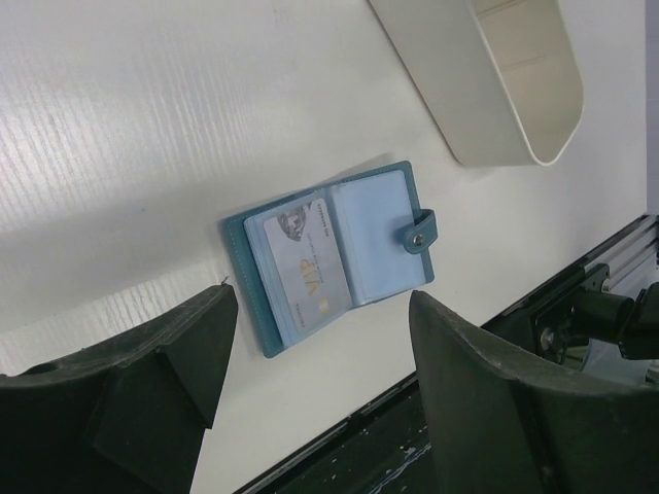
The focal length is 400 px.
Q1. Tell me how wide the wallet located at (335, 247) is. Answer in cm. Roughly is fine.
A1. 10 centimeters.

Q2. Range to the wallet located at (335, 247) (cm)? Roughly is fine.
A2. 30 centimeters.

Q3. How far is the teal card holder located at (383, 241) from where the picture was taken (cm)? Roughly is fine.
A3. 32 centimeters.

